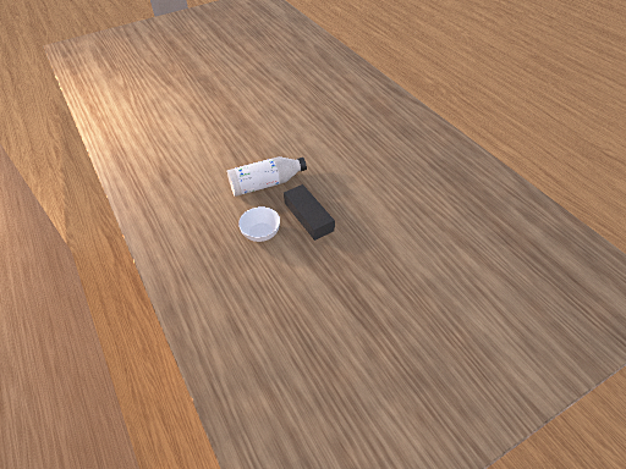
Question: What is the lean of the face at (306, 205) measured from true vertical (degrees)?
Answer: 90°

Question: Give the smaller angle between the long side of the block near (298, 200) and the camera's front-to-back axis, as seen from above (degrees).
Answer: 29°

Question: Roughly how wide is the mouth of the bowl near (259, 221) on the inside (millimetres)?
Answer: 79 mm

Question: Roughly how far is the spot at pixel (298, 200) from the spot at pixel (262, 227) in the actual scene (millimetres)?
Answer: 93 mm

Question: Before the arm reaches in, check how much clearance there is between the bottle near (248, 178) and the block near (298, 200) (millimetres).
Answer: 39 mm

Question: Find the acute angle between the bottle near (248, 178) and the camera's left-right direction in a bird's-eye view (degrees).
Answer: 21°

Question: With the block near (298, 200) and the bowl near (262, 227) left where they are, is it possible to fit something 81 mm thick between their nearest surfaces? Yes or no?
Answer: no

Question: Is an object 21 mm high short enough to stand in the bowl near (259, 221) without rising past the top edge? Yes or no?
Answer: yes

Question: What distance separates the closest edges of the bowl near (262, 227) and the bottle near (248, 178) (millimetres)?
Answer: 67 mm

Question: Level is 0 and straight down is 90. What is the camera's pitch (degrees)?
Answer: 49°

